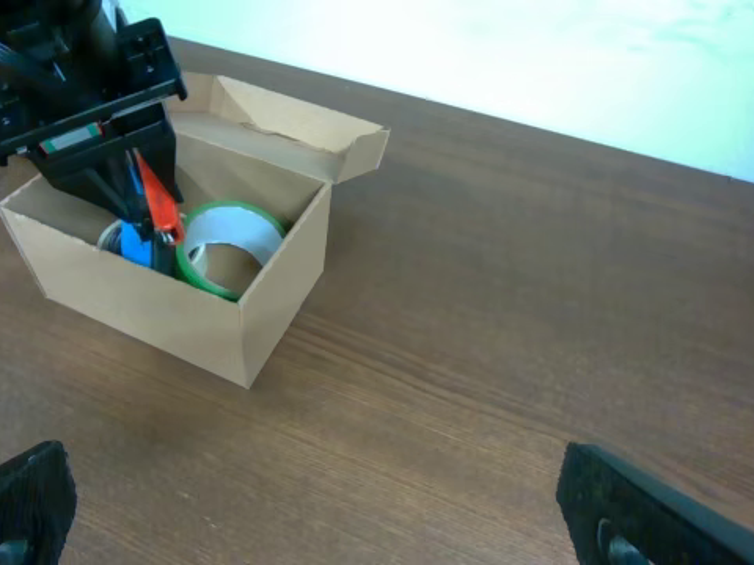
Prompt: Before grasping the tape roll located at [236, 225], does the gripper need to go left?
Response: Yes

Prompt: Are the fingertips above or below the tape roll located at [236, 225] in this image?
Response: Below

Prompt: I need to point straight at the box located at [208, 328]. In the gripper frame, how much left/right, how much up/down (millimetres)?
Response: Left: 76 millimeters, down: 99 millimeters

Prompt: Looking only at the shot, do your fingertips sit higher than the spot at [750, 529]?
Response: Yes

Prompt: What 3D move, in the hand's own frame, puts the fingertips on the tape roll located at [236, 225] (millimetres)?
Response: Left: 71 millimeters, down: 61 millimeters, forward: 327 millimeters

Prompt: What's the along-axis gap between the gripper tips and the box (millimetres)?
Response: 223 millimeters

